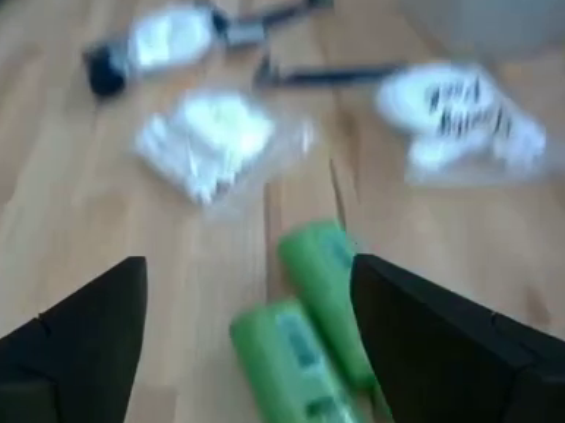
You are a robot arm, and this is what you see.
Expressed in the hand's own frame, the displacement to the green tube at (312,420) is 3 centimeters right, 9 centimeters down and 5 centimeters forward.
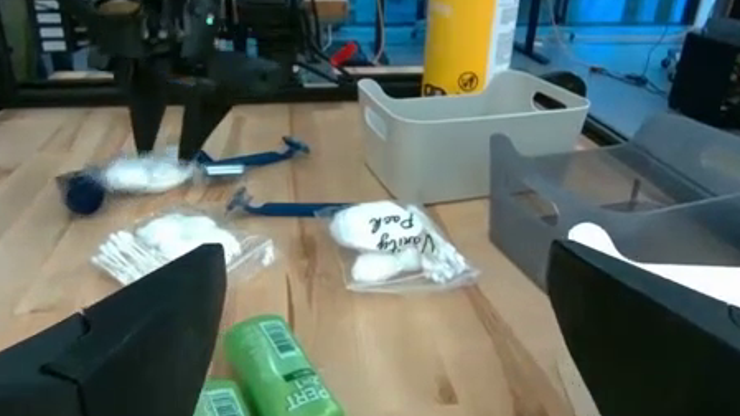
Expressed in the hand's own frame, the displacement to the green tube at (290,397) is 4 centimeters left, 13 centimeters down and 11 centimeters forward.
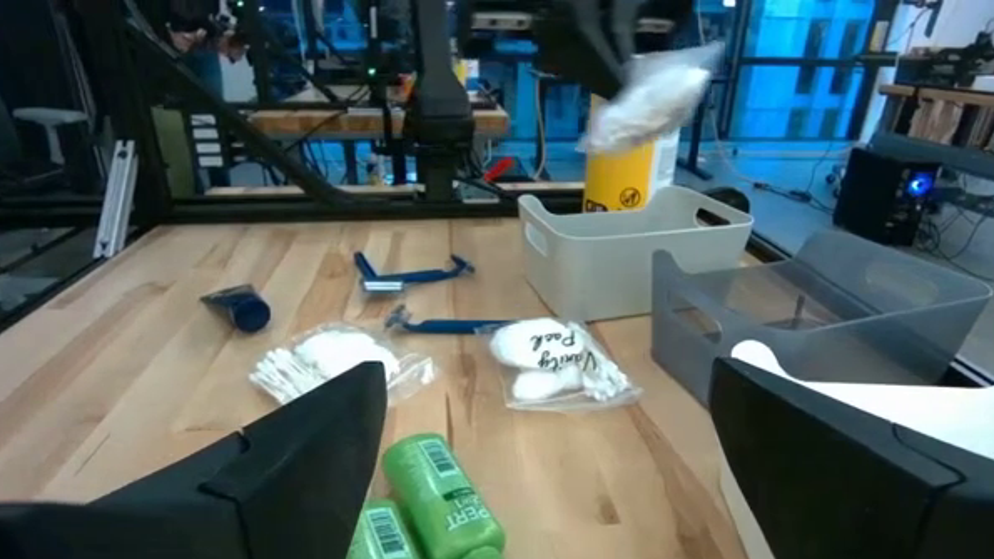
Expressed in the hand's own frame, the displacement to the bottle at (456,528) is 3 centimeters left, 13 centimeters down and 10 centimeters forward.
